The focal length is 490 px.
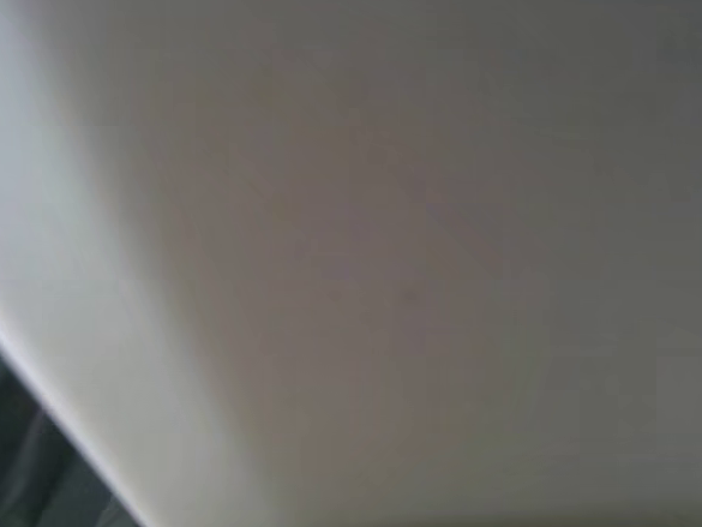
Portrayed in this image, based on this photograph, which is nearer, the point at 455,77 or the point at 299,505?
the point at 455,77

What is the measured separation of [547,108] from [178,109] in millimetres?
45

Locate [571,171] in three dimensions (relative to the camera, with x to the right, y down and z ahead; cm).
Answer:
(2.8, -1.2, 6.0)

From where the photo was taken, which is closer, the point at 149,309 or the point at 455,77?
the point at 455,77

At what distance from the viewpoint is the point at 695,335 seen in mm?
71

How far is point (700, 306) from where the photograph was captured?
0.069 m

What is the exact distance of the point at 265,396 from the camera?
3.28 inches

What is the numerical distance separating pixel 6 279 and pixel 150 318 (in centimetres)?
2.4

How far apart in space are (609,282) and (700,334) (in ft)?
0.057

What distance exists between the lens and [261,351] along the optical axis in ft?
0.257

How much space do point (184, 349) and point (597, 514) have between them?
83 millimetres

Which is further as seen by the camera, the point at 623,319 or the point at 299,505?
the point at 299,505

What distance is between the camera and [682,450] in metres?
0.084

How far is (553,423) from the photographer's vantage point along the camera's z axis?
82 millimetres

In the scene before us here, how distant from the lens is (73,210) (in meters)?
0.069

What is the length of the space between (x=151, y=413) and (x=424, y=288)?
0.056 metres

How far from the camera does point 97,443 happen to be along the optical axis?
9.2 cm

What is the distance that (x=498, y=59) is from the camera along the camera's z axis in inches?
2.12

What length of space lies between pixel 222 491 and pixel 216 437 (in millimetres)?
16

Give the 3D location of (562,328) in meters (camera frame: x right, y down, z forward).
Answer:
(0.031, 0.010, 0.072)

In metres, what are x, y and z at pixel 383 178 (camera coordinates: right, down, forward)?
(0.004, -0.011, 0.062)
